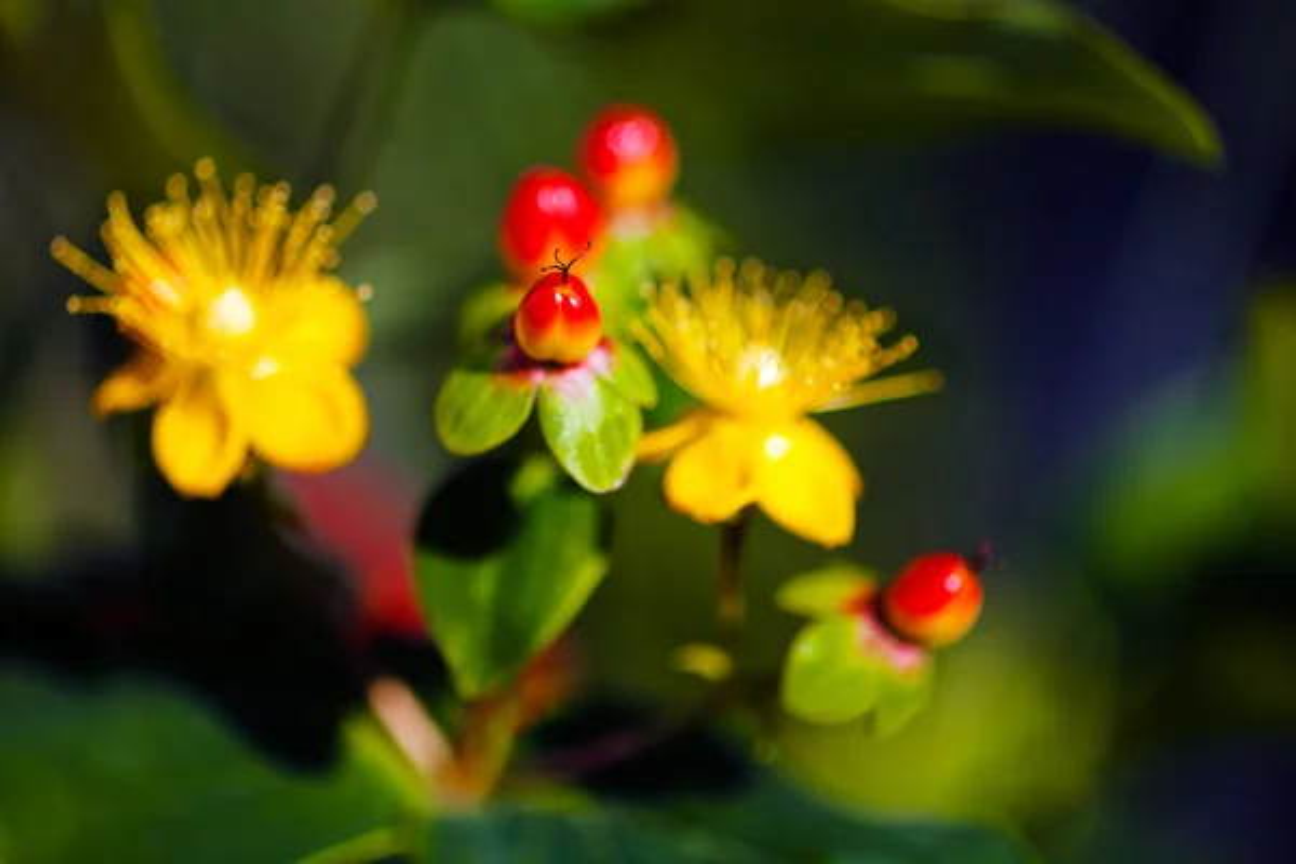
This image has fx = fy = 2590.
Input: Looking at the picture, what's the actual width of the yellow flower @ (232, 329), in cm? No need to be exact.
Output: 3 cm
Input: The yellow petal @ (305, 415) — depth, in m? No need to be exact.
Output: 0.23 m
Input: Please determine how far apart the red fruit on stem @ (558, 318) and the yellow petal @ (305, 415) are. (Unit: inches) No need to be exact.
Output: 1 in
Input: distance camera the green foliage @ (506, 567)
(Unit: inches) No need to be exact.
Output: 9 in
